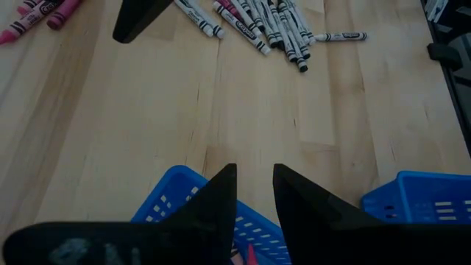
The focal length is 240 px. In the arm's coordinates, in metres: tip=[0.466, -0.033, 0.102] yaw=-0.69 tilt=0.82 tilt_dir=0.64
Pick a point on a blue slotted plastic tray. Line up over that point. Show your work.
Blue slotted plastic tray: pixel (257, 232)
Where the gripper would land: (219, 208)
Gap right in the image ≈ 0.019 m
Gap up in the image ≈ -0.020 m
Image right, in the arm's axes = (cos(yaw), sin(yaw)) = (cos(-0.69), sin(-0.69)) = (0.771, -0.637)
Image up, in the arm's axes = (-sin(yaw), cos(yaw)) = (0.637, 0.771)
Move = gap right × image right + gap up × image up = 0.019 × (0.771, -0.637) + (-0.020) × (0.637, 0.771) = (0.002, -0.028) m
Target = tip + move = (0.466, -0.033) + (0.002, -0.028) = (0.468, -0.061) m
Distance to move = √(0.002² + (-0.028)²) = 0.028 m
Already lined up (within 0.02 m)? 0.028 ≥ 0.02, so no
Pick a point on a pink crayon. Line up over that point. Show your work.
Pink crayon: pixel (57, 18)
Where the gripper would land: (219, 208)
Gap right in the image ≈ -0.156 m
Gap up in the image ≈ 0.154 m
Image right, in the arm's axes = (cos(yaw), sin(yaw)) = (cos(-0.69), sin(-0.69)) = (0.771, -0.637)
Image up, in the arm's axes = (-sin(yaw), cos(yaw)) = (0.637, 0.771)
Move = gap right × image right + gap up × image up = -0.156 × (0.771, -0.637) + 0.154 × (0.637, 0.771) = (-0.022, 0.218) m
Target = tip + move = (0.466, -0.033) + (-0.022, 0.218) = (0.444, 0.185) m
Distance to move = √((-0.022)² + 0.218²) = 0.219 m
Already lined up (within 0.02 m)? 0.219 ≥ 0.02, so no
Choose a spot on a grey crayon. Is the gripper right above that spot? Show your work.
Grey crayon: pixel (218, 32)
Where the gripper would land: (219, 208)
Gap right in the image ≈ -0.011 m
Gap up in the image ≈ 0.179 m
Image right, in the arm's axes = (cos(yaw), sin(yaw)) = (cos(-0.69), sin(-0.69)) = (0.771, -0.637)
Image up, in the arm's axes = (-sin(yaw), cos(yaw)) = (0.637, 0.771)
Move = gap right × image right + gap up × image up = -0.011 × (0.771, -0.637) + 0.179 × (0.637, 0.771) = (0.106, 0.145) m
Target = tip + move = (0.466, -0.033) + (0.106, 0.145) = (0.572, 0.112) m
Distance to move = √(0.106² + 0.145²) = 0.180 m
Lined up (within 0.02 m)? 0.180 ≥ 0.02, so no
